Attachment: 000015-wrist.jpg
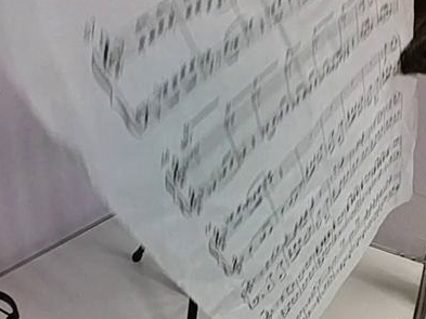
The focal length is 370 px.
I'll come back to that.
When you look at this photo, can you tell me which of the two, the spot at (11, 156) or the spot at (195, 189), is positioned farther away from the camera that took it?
Between the spot at (11, 156) and the spot at (195, 189), the greater distance from the camera belongs to the spot at (11, 156).
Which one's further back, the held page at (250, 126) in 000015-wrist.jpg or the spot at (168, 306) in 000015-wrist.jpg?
For the held page at (250, 126) in 000015-wrist.jpg versus the spot at (168, 306) in 000015-wrist.jpg, the deeper object is the spot at (168, 306) in 000015-wrist.jpg.
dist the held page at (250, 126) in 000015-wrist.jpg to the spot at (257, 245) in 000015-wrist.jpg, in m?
The distance separating the held page at (250, 126) in 000015-wrist.jpg and the spot at (257, 245) in 000015-wrist.jpg is roughly 0.06 meters.
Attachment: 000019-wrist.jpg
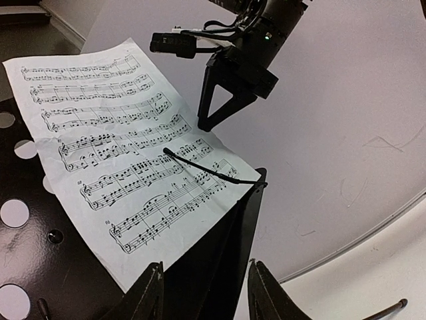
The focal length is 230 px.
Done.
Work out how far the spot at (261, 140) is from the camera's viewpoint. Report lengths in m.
In camera coordinates, the spot at (261, 140) has a depth of 0.53 meters.
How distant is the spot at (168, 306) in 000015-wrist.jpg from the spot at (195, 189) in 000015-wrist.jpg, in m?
The distance separating the spot at (195, 189) in 000015-wrist.jpg and the spot at (168, 306) in 000015-wrist.jpg is roughly 0.55 meters.
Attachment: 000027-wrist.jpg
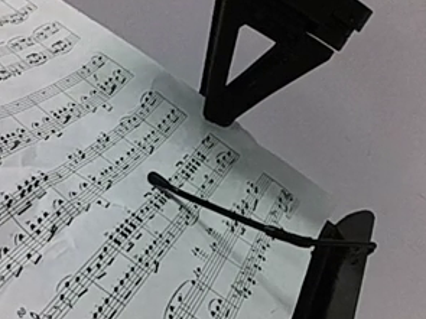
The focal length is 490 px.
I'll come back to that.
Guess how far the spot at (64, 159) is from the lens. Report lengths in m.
The spot at (64, 159) lies at roughly 0.22 meters from the camera.
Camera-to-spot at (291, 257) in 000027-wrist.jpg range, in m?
The depth of the spot at (291, 257) in 000027-wrist.jpg is 0.25 meters.
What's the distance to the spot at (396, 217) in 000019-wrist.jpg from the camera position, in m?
The picture puts the spot at (396, 217) in 000019-wrist.jpg at a depth of 0.45 meters.
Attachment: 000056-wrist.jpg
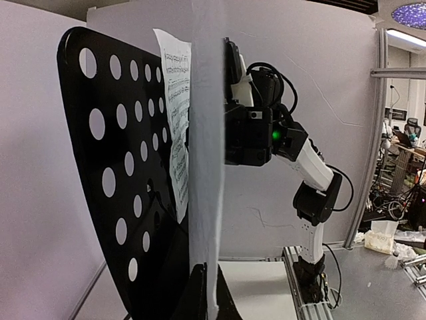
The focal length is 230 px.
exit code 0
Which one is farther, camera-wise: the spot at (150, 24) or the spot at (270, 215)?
Comparing the spot at (150, 24) with the spot at (270, 215), the object at greater depth is the spot at (270, 215).
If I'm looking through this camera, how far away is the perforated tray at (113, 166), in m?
The perforated tray at (113, 166) has a depth from the camera of 0.17 meters.
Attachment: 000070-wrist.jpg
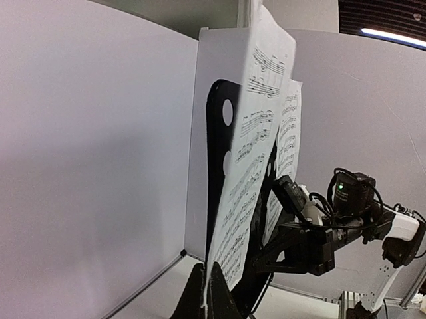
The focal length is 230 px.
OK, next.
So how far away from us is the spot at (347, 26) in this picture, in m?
From the viewpoint of this photo, the spot at (347, 26) is 2.40 meters away.
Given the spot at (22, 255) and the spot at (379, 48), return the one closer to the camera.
Of the spot at (379, 48) and the spot at (22, 255), the one nearer the lens is the spot at (22, 255).
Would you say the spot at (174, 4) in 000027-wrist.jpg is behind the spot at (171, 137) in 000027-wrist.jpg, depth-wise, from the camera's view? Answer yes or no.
Yes.
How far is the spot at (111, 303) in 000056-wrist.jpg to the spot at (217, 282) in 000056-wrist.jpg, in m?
The 3D distance between the spot at (111, 303) in 000056-wrist.jpg and the spot at (217, 282) in 000056-wrist.jpg comes to 0.77 meters.
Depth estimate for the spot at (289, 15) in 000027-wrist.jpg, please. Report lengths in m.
The spot at (289, 15) in 000027-wrist.jpg appears at a camera distance of 0.25 meters.
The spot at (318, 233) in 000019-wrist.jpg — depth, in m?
In camera coordinates, the spot at (318, 233) in 000019-wrist.jpg has a depth of 0.58 meters.
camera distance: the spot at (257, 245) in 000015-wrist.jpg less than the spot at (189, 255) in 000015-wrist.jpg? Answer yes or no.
No.
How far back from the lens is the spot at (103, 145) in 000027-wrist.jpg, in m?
The range from the camera to the spot at (103, 145) in 000027-wrist.jpg is 0.25 meters.
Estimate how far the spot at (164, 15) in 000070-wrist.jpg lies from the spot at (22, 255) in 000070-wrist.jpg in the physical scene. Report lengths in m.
From the spot at (22, 255) in 000070-wrist.jpg to the spot at (164, 15) in 000070-wrist.jpg it is 0.85 meters.
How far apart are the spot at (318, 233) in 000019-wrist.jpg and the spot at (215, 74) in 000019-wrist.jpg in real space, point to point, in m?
The straight-line distance between the spot at (318, 233) in 000019-wrist.jpg and the spot at (215, 74) in 000019-wrist.jpg is 0.57 meters.
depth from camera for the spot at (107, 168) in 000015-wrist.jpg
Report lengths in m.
The distance from the camera to the spot at (107, 168) in 000015-wrist.jpg comes out to 0.10 meters.
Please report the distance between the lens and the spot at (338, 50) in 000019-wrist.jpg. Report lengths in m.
The spot at (338, 50) in 000019-wrist.jpg sits 0.39 meters from the camera.
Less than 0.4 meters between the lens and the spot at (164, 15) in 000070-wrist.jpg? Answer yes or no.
No.
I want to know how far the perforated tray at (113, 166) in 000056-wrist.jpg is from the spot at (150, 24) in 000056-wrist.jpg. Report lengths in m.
Between the perforated tray at (113, 166) in 000056-wrist.jpg and the spot at (150, 24) in 000056-wrist.jpg, the distance is 0.65 meters.
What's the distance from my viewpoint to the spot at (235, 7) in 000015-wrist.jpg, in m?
The spot at (235, 7) in 000015-wrist.jpg appears at a camera distance of 0.11 meters.
